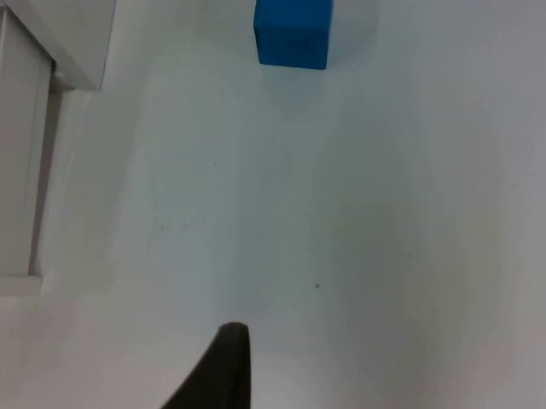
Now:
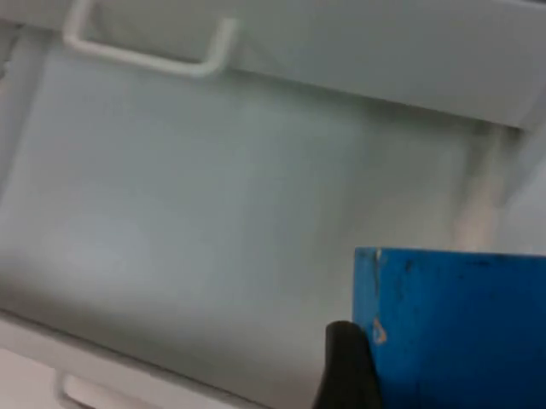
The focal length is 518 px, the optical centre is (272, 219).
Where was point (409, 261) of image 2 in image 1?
moved
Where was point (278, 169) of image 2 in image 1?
out of view
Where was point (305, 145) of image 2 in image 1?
out of view
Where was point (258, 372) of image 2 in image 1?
out of view
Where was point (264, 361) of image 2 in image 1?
out of view
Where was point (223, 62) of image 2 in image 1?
out of view
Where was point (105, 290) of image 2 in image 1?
out of view
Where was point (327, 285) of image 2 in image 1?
out of view
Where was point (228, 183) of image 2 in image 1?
out of view
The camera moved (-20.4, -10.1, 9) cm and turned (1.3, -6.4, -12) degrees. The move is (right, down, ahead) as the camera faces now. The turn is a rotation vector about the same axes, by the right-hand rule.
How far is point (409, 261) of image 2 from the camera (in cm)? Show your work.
Match in image 1: it moved, so can't triangulate
Estimated depth ≈ 10.2 cm
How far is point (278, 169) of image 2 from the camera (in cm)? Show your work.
Match in image 1: out of view, so can't triangulate
Estimated depth ≈ 32.9 cm
